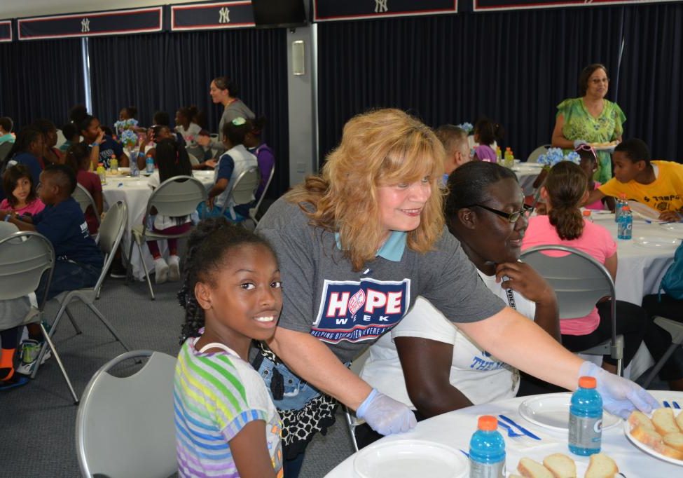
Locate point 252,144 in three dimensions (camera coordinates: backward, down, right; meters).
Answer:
(-6.59, -0.86, -0.81)

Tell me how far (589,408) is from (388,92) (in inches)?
332

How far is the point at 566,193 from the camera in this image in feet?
9.84

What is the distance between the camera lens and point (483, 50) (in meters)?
8.82

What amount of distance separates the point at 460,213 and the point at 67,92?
11357 mm

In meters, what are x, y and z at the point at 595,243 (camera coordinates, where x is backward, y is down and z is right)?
(-3.04, 0.02, 1.07)

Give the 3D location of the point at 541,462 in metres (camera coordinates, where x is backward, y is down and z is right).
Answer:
(-1.38, 0.43, 0.38)

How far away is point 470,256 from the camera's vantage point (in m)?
2.06

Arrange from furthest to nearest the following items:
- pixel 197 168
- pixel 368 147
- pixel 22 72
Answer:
pixel 22 72 → pixel 197 168 → pixel 368 147

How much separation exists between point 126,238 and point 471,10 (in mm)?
5295

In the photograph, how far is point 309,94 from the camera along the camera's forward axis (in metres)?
9.90

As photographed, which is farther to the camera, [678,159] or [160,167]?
[678,159]

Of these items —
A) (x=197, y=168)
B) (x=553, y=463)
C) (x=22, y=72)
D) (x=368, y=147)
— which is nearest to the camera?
(x=553, y=463)

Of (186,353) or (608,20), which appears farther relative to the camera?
(608,20)

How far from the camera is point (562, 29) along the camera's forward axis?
27.5ft

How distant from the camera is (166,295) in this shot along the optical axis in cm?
530

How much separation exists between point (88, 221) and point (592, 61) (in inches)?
237

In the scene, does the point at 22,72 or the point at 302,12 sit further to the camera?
the point at 22,72

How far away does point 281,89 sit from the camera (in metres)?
10.1

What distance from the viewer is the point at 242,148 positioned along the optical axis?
600 centimetres

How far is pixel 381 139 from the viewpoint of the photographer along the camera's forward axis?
1.55 meters

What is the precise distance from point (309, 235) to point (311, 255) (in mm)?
46

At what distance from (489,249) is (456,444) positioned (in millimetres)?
708
